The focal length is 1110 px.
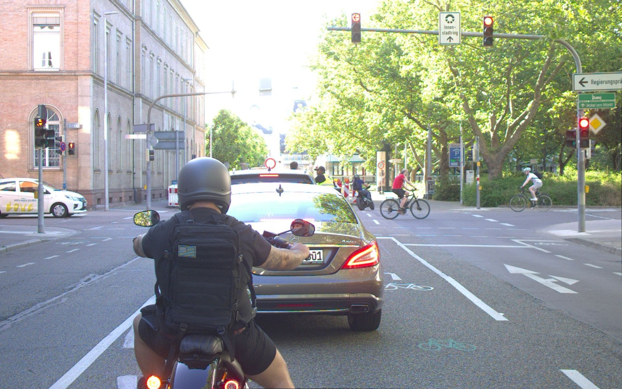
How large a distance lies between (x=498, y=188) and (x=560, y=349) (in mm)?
46373

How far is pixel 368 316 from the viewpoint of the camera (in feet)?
34.3

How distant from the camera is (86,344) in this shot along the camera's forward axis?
33.9 feet

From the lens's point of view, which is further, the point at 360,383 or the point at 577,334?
the point at 577,334

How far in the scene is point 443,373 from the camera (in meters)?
8.65

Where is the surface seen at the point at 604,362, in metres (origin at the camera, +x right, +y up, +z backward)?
(2.45, -1.41, -9.20)

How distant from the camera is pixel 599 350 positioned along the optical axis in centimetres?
987

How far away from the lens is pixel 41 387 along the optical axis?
26.8ft

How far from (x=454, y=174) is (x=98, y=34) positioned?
116 ft

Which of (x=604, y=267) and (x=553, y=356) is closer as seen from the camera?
(x=553, y=356)

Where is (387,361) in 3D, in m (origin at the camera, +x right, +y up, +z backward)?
(0.65, -1.41, -9.20)

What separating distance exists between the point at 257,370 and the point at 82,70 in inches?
1754

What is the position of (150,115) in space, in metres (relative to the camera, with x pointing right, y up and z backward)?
(-8.70, 4.09, -60.75)

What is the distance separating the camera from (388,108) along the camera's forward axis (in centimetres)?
7528

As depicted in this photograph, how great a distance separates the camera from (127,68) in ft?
182

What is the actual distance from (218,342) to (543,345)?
5.87 m

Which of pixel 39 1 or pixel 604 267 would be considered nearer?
pixel 604 267

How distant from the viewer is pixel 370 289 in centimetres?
973

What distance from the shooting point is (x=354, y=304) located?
31.7 feet

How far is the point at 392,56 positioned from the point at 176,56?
46.3 feet

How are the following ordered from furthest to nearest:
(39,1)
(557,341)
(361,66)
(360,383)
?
(361,66)
(39,1)
(557,341)
(360,383)

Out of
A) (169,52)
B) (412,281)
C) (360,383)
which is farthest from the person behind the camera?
(169,52)

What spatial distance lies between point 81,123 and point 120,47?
7.12 m
